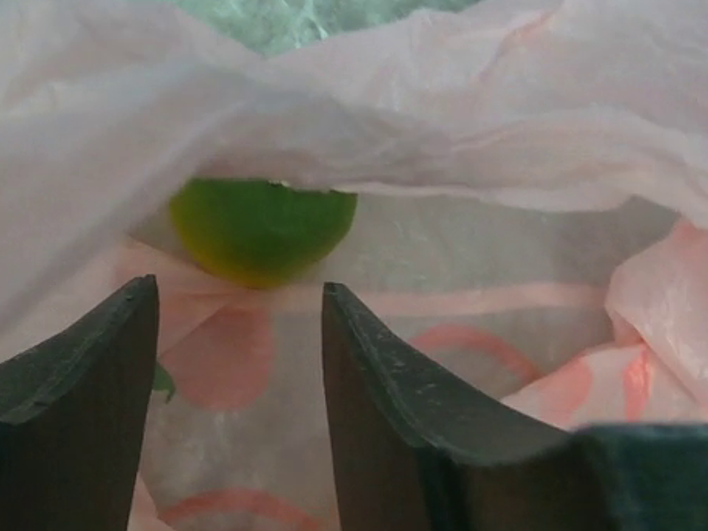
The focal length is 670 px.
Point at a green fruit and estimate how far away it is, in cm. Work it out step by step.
Location: (261, 228)
Opposite edges: (173, 221), (337, 245)
Size in the image = √((337 − 173)² + (245 − 221)²) = 166 px
Real size ≈ 5.9 cm
Distance = focal length × real size ÷ size in the image = 670 × 5.9 ÷ 166 = 23.8 cm
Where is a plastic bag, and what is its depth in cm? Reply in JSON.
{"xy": [453, 112], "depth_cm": 18.7}
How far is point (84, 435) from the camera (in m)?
0.086
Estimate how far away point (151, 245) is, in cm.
27.5
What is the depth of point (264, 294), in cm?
27.4
